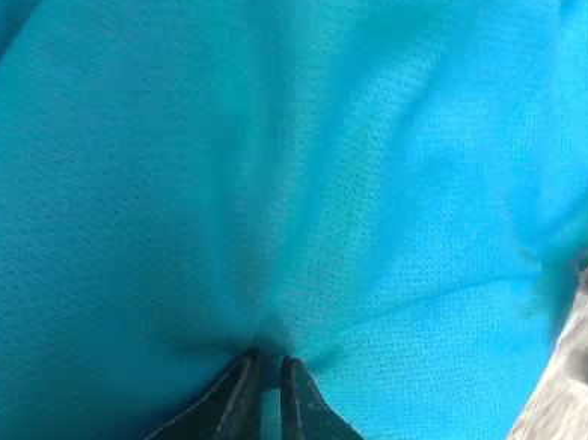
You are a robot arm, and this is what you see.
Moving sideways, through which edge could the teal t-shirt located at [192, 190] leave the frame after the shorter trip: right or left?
left

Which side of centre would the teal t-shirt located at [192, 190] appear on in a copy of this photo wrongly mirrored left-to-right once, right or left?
right

